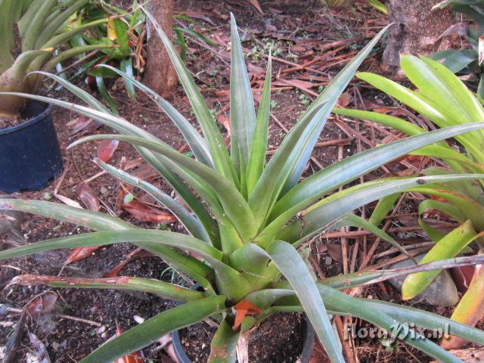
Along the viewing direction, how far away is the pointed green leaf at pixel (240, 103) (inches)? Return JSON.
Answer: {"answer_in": 30.5}
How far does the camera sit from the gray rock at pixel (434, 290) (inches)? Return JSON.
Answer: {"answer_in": 37.4}
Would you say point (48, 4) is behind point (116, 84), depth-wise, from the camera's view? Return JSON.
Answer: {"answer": false}
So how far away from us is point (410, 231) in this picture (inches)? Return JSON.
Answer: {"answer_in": 41.6}
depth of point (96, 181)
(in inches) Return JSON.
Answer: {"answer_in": 46.4}
